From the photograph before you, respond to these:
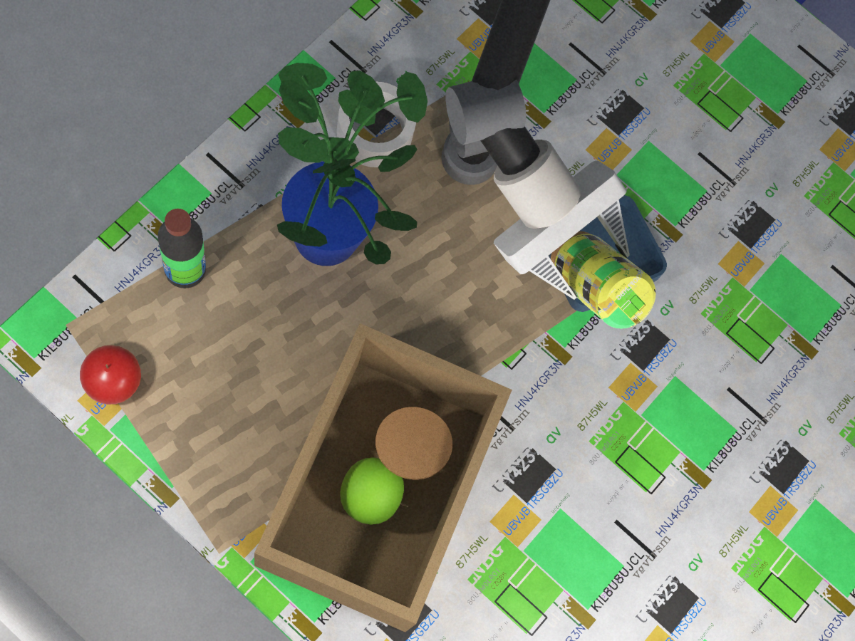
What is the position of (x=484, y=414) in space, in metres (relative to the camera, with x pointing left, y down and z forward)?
(-0.072, 0.119, 1.707)

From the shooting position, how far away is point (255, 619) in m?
2.402

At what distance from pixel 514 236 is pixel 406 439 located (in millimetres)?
339

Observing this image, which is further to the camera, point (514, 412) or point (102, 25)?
point (102, 25)

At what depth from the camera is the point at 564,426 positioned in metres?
1.736

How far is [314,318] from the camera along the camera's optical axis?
68.46 inches

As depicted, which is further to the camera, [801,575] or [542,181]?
[801,575]

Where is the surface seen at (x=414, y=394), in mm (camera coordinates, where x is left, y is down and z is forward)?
(17, 95, 1721)

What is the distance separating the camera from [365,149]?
1.765 m

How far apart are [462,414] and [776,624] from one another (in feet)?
1.561

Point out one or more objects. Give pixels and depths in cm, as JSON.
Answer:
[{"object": "jar", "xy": [605, 280], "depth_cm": 139.6}]

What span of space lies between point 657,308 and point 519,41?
589 mm

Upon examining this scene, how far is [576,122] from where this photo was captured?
1869mm

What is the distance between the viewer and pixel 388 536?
166.4 centimetres

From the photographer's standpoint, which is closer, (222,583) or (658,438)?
(658,438)

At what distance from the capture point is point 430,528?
167.3cm

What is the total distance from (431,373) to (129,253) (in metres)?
0.429

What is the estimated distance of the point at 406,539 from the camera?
1.665m
